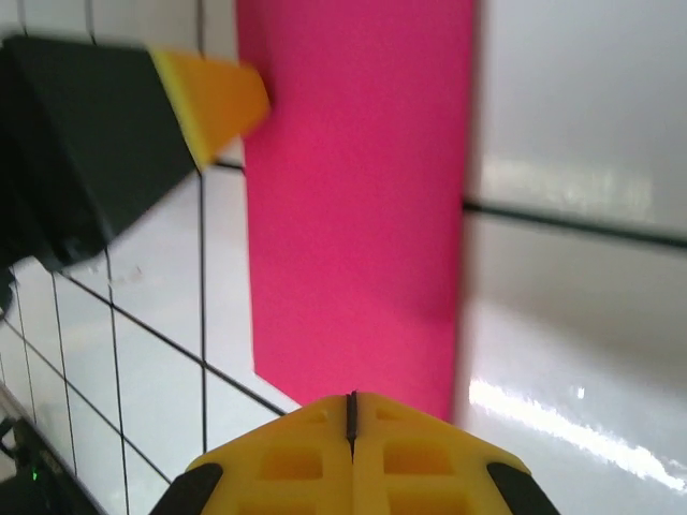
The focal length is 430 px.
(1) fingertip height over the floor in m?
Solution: The drop is 0.045m.
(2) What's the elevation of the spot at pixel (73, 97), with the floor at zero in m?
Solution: Its height is 0.062m.
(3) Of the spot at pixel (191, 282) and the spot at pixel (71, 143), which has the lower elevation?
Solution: It's the spot at pixel (191, 282).
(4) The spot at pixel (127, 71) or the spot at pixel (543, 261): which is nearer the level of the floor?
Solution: It's the spot at pixel (543, 261).
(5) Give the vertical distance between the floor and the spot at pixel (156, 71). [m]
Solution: Its height is 0.045m.
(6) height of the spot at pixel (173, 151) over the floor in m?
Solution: Its height is 0.043m.
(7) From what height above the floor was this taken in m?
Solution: The camera is at 0.112m.
